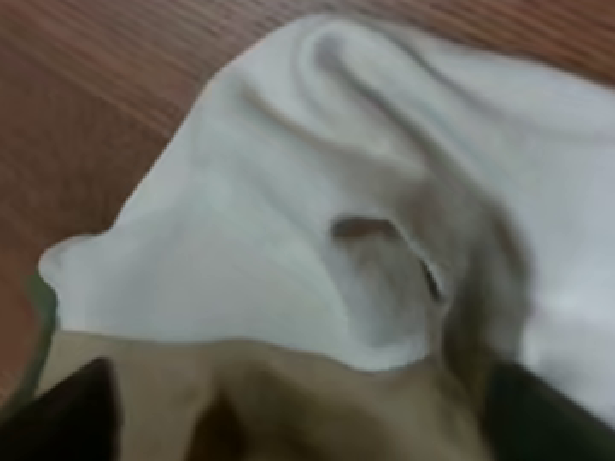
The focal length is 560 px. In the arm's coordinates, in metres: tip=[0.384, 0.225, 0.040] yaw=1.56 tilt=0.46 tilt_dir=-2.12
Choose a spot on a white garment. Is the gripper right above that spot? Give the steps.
White garment: at (383, 154)
Going straight down, the gripper lands at: (370, 316)
Error right in the image ≈ 0.000 m
Error up in the image ≈ 0.035 m
Image right, in the arm's axes = (cos(yaw), sin(yaw)) = (cos(1.56), sin(1.56)) = (0.011, 1.000)
Image up, in the arm's axes = (-sin(yaw), cos(yaw)) = (-1.000, 0.011)
Move = error right × image right + error up × image up = 0.000 × (0.011, 1.000) + 0.035 × (-1.000, 0.011) = (-0.035, 0.000) m
Target = tip + move = (0.384, 0.225) + (-0.035, 0.000) = (0.349, 0.225) m
Length of the move = √((-0.035)² + 0.000²) = 0.035 m
Lined up (within 0.02 m)? 0.035 ≥ 0.02, so no
